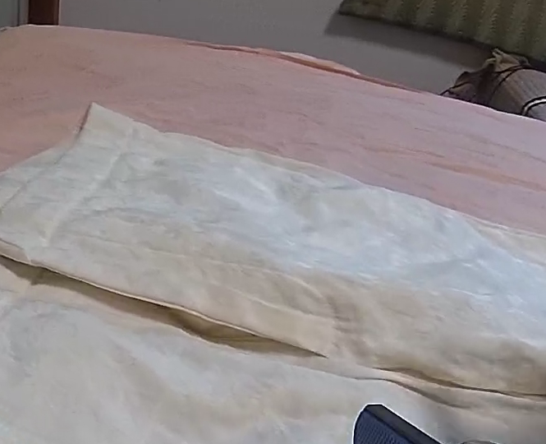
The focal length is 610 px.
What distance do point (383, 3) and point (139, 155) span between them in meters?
1.216

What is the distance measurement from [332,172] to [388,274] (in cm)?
14.4

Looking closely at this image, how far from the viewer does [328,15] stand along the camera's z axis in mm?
1524

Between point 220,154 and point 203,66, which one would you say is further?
point 203,66

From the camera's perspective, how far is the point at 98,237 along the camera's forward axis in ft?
0.997

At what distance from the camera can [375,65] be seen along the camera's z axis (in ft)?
5.120

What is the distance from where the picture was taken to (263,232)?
0.339 m

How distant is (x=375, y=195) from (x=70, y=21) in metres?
1.447

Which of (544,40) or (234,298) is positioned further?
(544,40)

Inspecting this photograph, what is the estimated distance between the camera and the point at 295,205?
0.390 meters

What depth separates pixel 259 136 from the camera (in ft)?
1.607

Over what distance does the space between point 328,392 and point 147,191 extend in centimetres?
17.3

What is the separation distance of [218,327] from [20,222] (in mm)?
119

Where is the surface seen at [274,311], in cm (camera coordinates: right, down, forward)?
(0.1, 4.1, 28.3)

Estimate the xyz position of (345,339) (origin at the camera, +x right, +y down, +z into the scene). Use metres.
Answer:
(0.034, 0.053, 0.280)

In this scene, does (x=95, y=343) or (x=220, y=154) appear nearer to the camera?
(x=95, y=343)

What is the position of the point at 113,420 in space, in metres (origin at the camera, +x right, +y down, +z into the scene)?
(-0.058, 0.074, 0.215)

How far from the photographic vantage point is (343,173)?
462 mm

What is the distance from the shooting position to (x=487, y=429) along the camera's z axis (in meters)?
0.249

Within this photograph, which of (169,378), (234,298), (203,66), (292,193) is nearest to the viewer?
(169,378)

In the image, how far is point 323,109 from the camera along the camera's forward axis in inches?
23.00

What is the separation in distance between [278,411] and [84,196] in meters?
0.176

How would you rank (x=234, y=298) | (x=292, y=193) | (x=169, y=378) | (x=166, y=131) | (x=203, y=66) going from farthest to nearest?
1. (x=203, y=66)
2. (x=166, y=131)
3. (x=292, y=193)
4. (x=234, y=298)
5. (x=169, y=378)
